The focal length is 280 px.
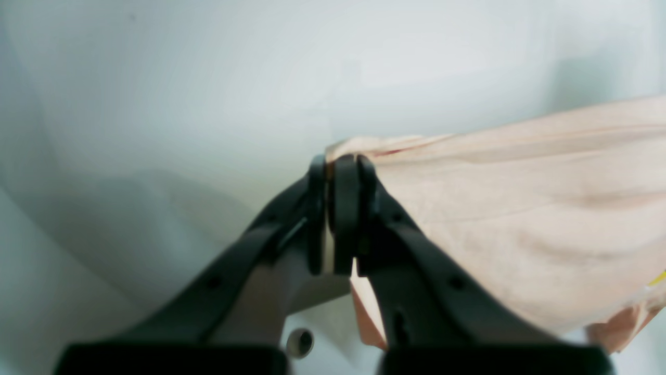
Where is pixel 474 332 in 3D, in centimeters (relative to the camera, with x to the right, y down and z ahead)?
(2.5, 2.6, 5.2)

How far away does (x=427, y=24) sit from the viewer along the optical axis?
447 millimetres

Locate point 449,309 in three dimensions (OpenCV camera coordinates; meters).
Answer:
(0.023, 0.024, 0.057)

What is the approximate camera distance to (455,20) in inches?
17.70

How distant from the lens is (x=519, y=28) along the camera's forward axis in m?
0.45

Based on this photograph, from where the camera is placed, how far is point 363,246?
0.324 feet

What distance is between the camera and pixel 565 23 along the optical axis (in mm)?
457

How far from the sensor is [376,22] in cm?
44.4

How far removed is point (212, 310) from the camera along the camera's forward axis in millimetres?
56

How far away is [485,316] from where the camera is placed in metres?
0.06

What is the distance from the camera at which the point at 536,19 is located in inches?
17.81
